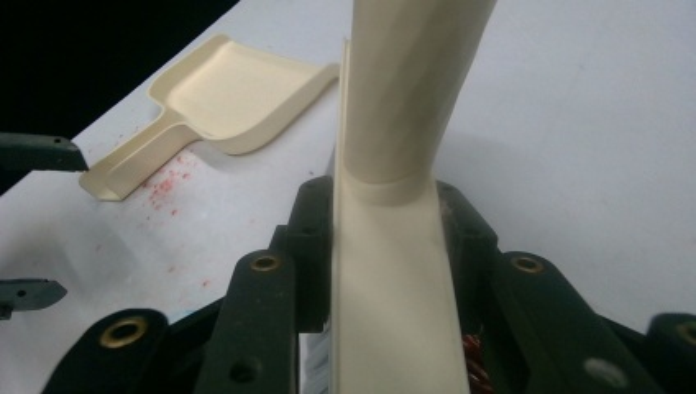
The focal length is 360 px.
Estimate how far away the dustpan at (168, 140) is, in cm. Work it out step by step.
Physical size ≈ 18.2 cm
Edges: (94, 195), (284, 57)
Size in the image = √((284 − 94)² + (195 − 57)²) = 235 px
Distance = focal length × physical size ÷ size in the image = 360 × 18.2 ÷ 235 = 27.9 cm
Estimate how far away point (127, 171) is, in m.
0.253
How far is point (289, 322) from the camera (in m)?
0.057
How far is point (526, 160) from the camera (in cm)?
17.0
